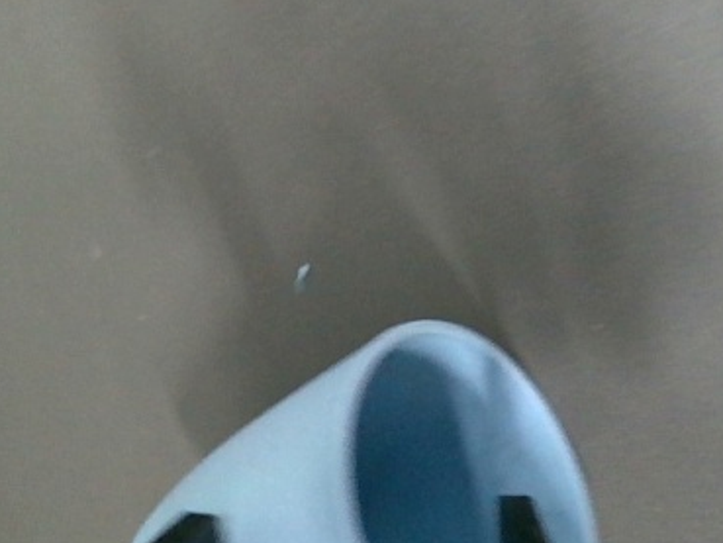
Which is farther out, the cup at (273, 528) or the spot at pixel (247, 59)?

The spot at pixel (247, 59).

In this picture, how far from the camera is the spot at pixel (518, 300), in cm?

Approx. 17.6 cm.

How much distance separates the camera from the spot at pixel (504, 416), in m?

Approx. 0.172 m.

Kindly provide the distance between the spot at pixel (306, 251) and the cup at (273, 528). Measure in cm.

Approx. 8.1 cm.

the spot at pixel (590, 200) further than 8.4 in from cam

Nope.

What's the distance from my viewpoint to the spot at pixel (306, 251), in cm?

Approx. 20.1 cm.

